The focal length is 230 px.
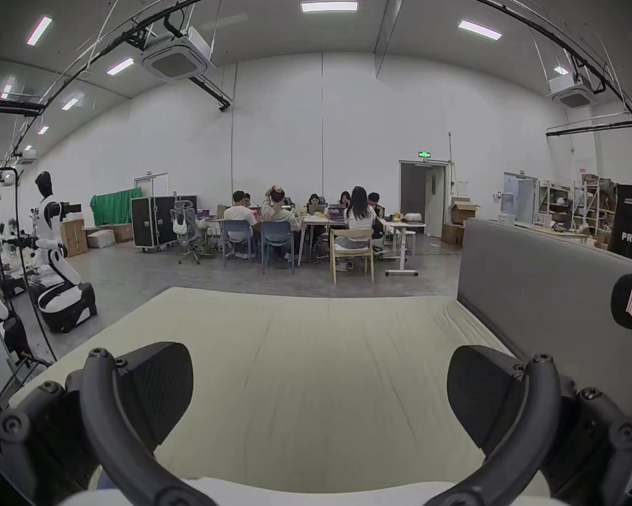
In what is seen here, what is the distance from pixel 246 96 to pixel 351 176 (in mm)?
3864

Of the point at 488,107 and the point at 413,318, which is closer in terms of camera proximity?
the point at 413,318

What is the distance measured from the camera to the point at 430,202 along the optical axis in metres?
6.331

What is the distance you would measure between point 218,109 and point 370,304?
695.5 centimetres

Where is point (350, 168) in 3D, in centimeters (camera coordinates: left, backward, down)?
(-91.2, -564.4, -221.8)

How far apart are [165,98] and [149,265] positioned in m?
6.058

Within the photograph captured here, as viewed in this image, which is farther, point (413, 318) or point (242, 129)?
point (242, 129)

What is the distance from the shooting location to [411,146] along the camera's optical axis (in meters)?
5.355

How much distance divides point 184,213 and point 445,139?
6.622m

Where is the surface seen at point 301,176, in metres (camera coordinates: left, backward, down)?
(0.380, -5.793, -2.017)

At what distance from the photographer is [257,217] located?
3752 mm

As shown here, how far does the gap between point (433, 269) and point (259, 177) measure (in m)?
4.857

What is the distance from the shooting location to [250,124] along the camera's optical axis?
5545mm

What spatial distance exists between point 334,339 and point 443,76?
25.080 feet

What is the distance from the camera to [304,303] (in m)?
1.330

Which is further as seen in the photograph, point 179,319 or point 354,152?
point 354,152

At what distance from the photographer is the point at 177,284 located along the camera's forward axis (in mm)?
2861

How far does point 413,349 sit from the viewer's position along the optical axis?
0.843 meters

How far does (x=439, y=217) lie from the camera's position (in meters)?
6.031

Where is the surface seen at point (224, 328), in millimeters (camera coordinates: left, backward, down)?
(448, -1035, 377)

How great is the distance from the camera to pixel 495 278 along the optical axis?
865 mm
